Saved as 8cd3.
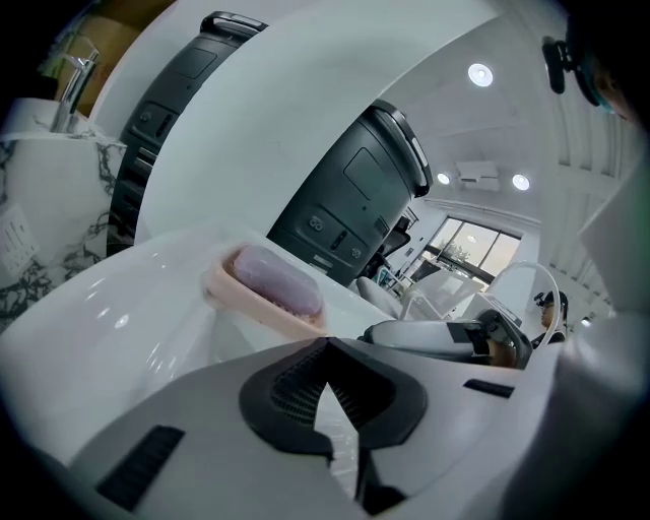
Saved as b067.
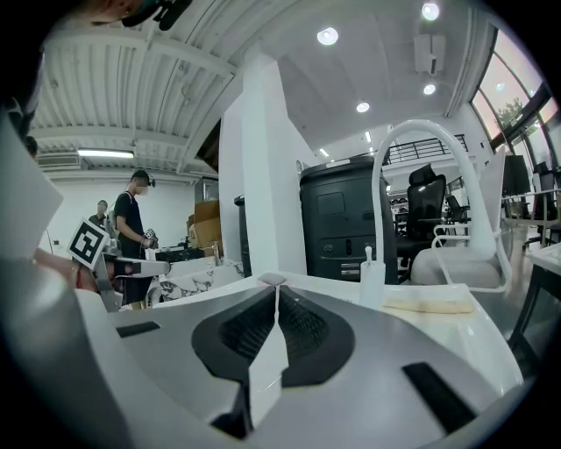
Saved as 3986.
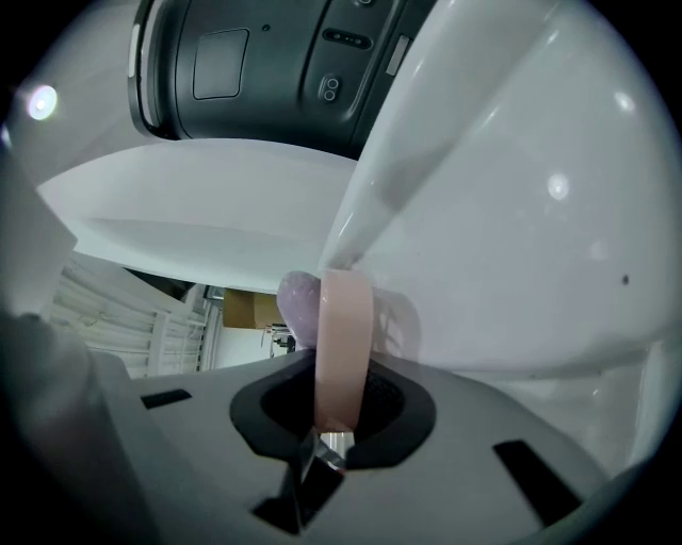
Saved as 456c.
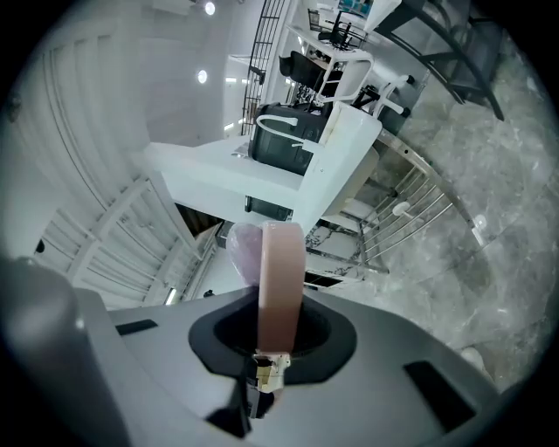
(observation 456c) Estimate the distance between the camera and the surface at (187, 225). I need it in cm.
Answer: 261.6
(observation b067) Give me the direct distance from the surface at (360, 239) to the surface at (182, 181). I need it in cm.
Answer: 409.6
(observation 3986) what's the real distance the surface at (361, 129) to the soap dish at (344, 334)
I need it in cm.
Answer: 40.8
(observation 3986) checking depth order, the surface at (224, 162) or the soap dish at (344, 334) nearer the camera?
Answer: soap dish at (344, 334)
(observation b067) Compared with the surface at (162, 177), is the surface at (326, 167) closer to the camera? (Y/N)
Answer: Y
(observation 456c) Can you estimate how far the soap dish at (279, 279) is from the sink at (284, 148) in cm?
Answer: 120.9
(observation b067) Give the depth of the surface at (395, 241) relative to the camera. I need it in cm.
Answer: 61.6
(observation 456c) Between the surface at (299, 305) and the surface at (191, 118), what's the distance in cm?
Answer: 604.9
